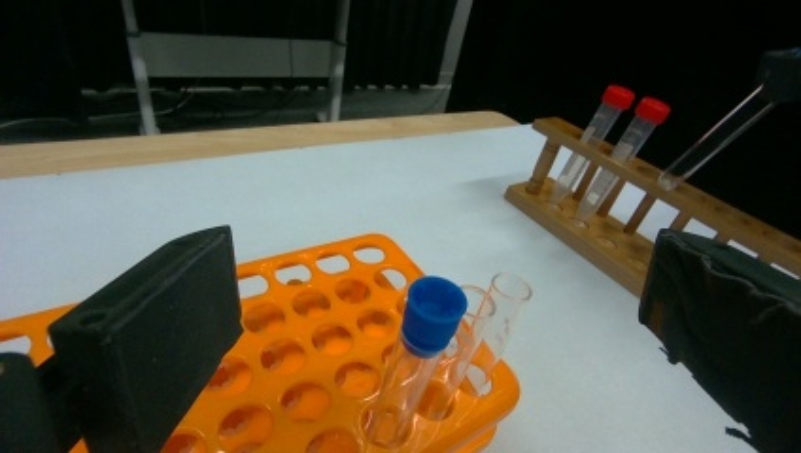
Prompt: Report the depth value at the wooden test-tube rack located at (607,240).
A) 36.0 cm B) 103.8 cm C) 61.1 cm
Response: A) 36.0 cm

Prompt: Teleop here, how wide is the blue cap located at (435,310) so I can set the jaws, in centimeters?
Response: 1.5 cm.

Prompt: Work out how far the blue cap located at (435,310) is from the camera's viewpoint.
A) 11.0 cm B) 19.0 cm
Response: A) 11.0 cm

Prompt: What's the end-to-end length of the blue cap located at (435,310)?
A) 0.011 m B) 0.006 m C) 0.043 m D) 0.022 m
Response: D) 0.022 m

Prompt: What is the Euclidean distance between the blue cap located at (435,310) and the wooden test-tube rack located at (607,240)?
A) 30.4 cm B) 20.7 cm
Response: A) 30.4 cm

